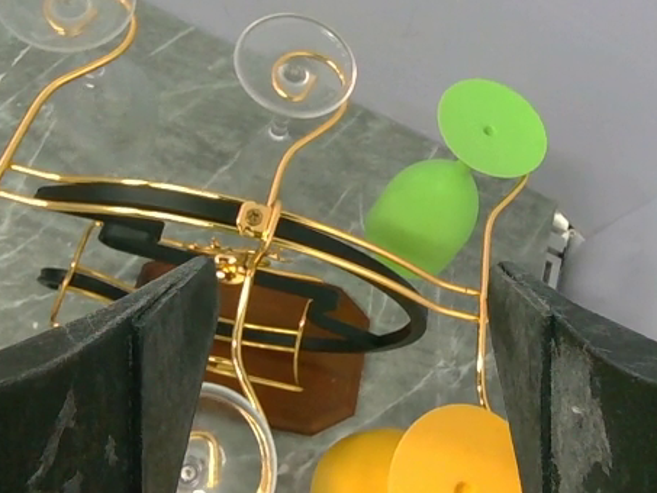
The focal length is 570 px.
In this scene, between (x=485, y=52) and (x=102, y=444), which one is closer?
(x=102, y=444)

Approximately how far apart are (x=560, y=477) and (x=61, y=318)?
1.620ft

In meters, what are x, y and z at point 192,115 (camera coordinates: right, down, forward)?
(-0.143, -0.139, 0.605)

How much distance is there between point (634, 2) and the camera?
411 millimetres

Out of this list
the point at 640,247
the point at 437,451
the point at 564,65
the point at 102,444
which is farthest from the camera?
the point at 640,247

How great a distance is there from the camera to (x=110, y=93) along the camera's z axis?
59.4 cm

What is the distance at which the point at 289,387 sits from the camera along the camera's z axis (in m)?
0.510

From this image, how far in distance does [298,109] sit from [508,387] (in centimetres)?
22.5

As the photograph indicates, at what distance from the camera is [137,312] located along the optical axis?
0.352 feet

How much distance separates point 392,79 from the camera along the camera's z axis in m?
0.601

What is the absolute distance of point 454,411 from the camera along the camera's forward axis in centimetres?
27.4

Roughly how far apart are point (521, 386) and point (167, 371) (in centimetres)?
7.2

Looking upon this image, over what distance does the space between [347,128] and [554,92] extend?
230 millimetres

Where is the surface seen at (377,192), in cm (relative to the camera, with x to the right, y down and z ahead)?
(5.5, -6.0, 62.2)

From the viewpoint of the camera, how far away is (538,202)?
2.180 feet

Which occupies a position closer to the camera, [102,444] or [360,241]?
[102,444]

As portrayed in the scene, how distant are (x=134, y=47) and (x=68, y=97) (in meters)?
0.090

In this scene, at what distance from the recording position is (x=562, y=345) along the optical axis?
93 millimetres

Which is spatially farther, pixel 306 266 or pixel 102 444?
pixel 306 266

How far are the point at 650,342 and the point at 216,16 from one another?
0.622m

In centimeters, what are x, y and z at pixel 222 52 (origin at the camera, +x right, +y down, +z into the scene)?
(-11.9, -21.9, 64.0)

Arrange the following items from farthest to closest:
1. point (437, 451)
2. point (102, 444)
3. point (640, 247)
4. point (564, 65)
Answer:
point (640, 247) > point (564, 65) > point (437, 451) > point (102, 444)

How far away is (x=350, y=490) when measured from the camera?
34.1 centimetres
